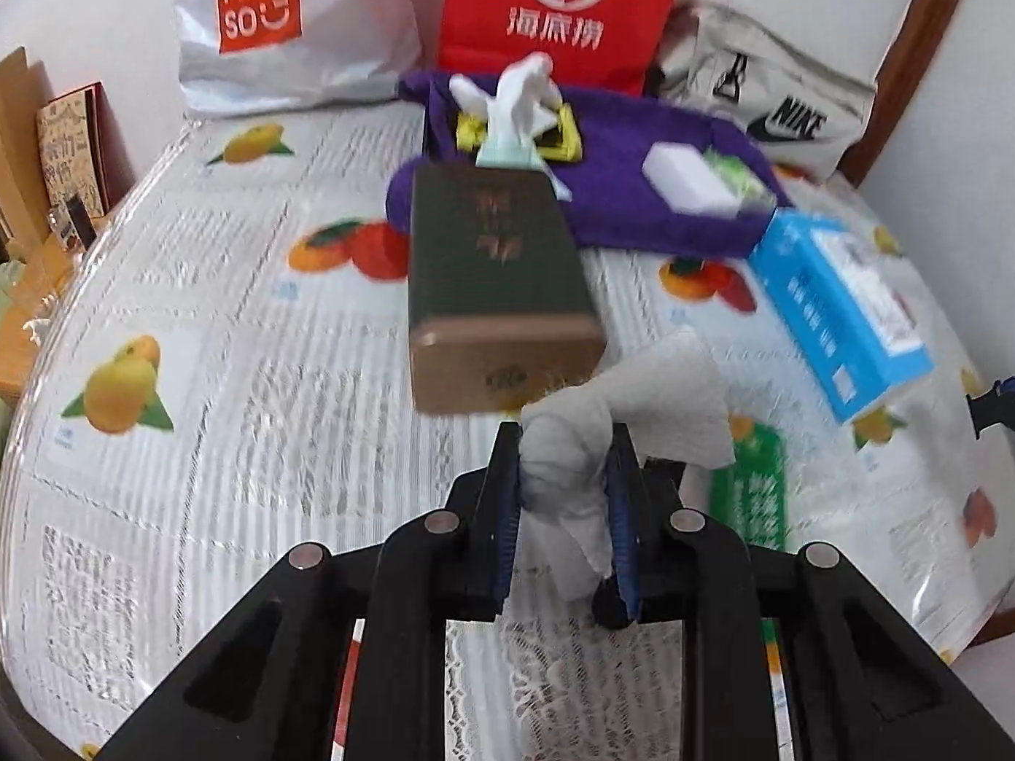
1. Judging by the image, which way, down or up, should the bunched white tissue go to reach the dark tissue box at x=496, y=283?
up
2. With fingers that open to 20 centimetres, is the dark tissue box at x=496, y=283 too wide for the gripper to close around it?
No.
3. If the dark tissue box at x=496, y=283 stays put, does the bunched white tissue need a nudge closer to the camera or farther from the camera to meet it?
farther
